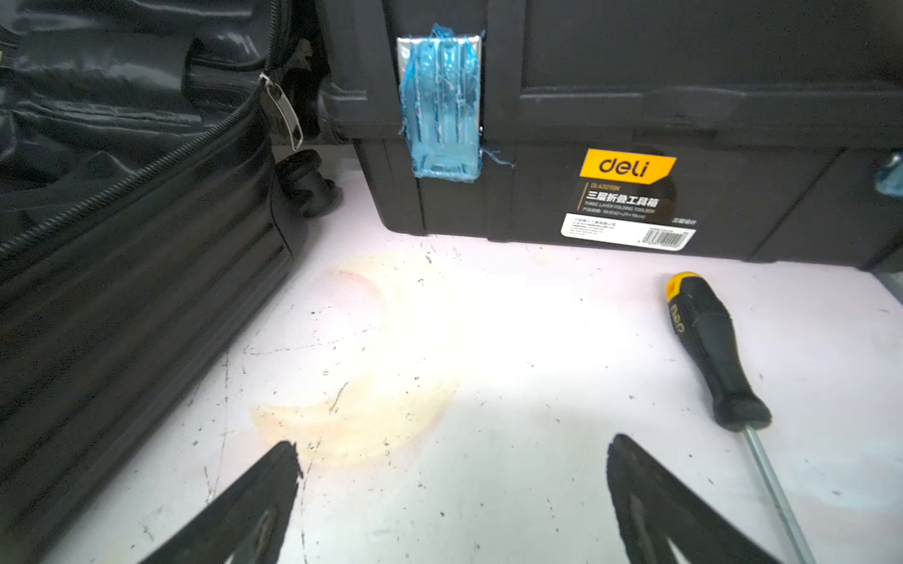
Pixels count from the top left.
Is the zipper track seen at (117,191) left or right of the robot hand? Answer: Left.
in gripper frame, up/down to the suitcase seen at (155,230), in cm? Round it. Answer: Nudge it 4 cm up.
The suitcase seen at (155,230) sideways from the fingers: how far, in cm? Round it. Answer: Just about 14 cm left.
